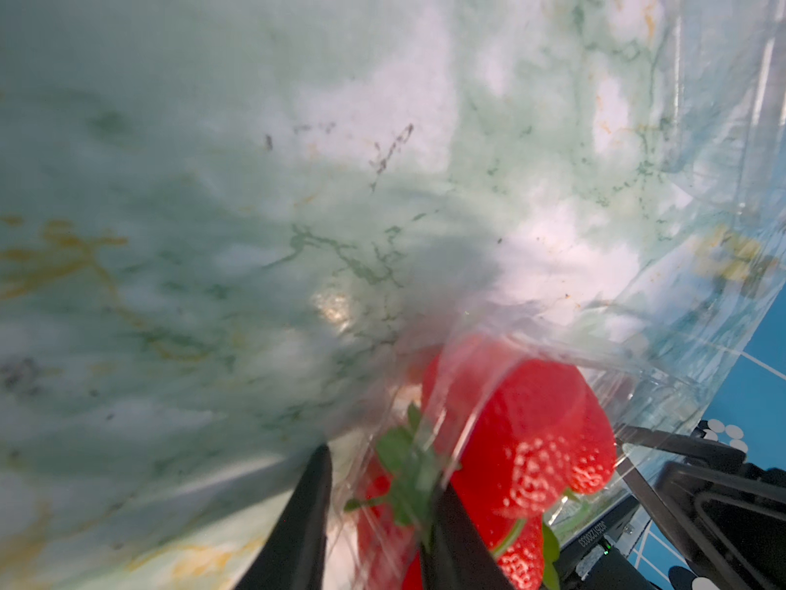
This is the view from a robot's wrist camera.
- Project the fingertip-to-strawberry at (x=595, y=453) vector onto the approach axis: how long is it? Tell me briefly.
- The strawberry at (x=595, y=453) is 1.0 centimetres ahead.
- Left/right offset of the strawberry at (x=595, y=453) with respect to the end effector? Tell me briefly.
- It comes to 7.5 centimetres to the right.
